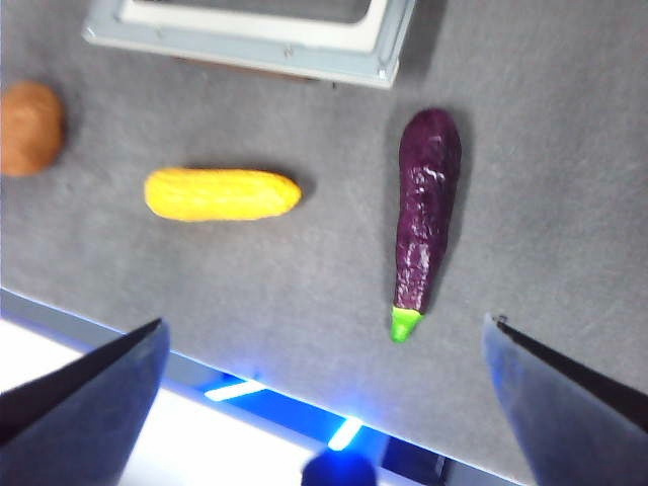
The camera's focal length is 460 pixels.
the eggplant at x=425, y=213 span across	3.5 centimetres
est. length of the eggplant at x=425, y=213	15.0 centimetres
